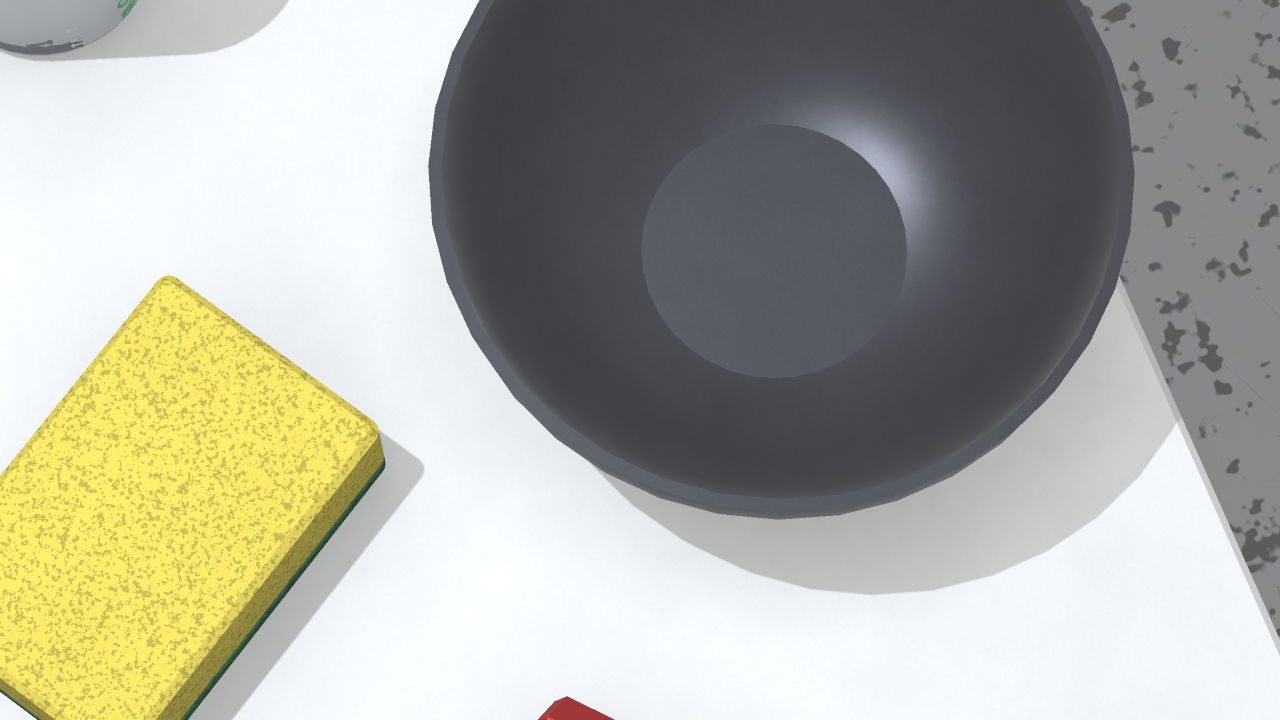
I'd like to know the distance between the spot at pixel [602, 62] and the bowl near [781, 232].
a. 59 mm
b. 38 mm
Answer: a
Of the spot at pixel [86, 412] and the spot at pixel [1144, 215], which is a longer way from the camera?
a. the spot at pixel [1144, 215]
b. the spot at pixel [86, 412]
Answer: a
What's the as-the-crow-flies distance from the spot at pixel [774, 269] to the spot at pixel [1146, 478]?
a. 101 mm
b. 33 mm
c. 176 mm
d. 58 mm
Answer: a
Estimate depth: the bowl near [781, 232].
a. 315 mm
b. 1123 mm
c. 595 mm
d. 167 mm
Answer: b
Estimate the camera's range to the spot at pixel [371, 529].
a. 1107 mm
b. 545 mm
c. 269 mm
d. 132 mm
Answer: a
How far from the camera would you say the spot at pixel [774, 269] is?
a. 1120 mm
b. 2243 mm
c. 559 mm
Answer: a
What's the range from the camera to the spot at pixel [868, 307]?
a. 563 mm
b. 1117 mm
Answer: b
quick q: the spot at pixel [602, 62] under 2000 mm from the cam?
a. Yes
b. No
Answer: a
